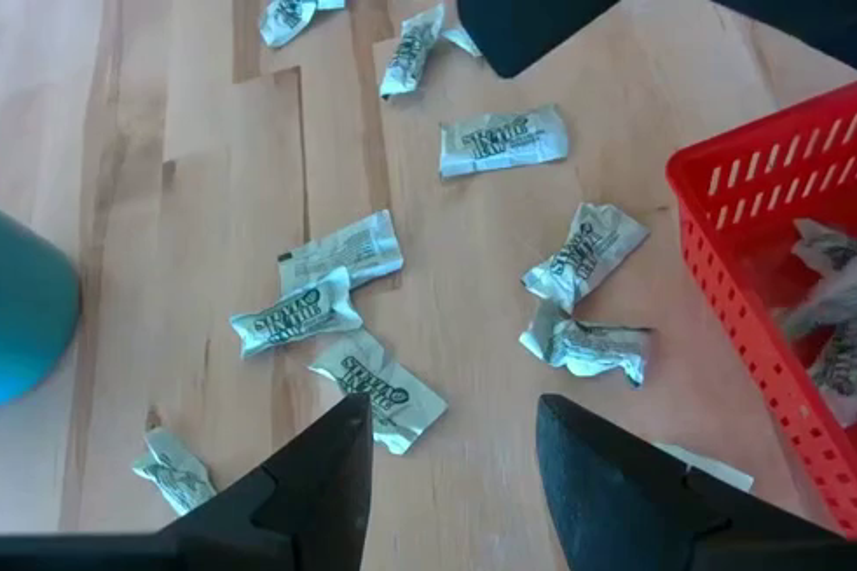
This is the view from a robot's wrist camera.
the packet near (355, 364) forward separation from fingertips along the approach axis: 0.130 m
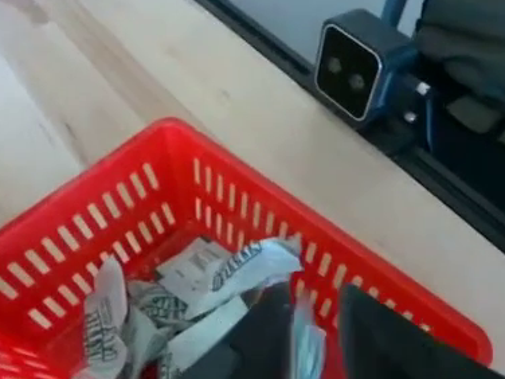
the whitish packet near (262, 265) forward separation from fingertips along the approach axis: 0.053 m
